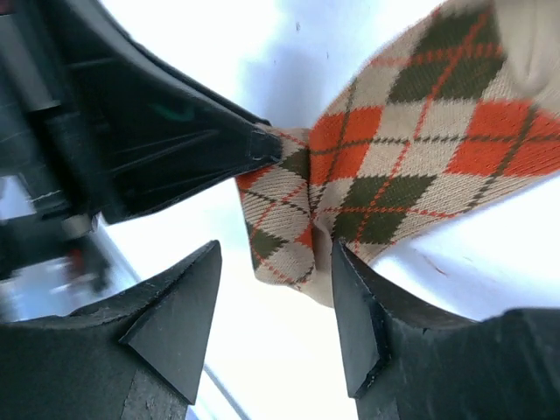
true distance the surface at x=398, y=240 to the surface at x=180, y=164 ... 10.5 cm
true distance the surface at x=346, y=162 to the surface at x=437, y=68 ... 5.6 cm
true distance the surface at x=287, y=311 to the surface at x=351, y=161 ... 11.7 cm
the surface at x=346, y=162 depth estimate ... 16.8 cm
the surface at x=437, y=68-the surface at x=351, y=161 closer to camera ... the surface at x=437, y=68
